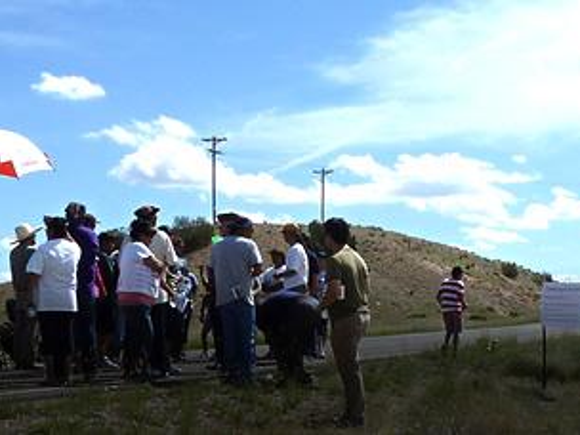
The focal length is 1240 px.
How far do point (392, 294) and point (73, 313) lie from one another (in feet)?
225

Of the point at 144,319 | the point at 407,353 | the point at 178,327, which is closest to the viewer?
the point at 144,319

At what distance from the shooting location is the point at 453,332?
19934 mm

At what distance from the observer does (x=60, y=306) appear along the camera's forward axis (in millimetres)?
11363

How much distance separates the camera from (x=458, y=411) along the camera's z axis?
480 inches

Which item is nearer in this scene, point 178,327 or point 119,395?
point 119,395

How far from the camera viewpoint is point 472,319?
192ft

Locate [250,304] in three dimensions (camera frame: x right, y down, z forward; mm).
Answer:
(-366, 815, 11622)

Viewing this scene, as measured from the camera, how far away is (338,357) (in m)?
10.3

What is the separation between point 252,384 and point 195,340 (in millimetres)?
15793

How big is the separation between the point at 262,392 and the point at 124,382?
1.66 m

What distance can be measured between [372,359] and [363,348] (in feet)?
21.2

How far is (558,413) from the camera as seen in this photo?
14266 millimetres

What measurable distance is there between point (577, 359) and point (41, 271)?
10.3m

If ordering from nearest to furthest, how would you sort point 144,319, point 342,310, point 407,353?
point 342,310 → point 144,319 → point 407,353

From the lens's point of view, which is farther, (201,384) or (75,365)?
(75,365)

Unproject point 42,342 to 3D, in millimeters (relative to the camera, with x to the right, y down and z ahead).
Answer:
(-2304, 1166, 11628)

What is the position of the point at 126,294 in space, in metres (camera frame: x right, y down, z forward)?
(-1.61, 0.76, 12.24)

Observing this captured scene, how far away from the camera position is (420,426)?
1114 centimetres

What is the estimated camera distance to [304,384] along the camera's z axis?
39.4 ft

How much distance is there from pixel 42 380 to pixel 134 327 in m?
1.11

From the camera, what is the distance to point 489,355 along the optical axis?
18.0m
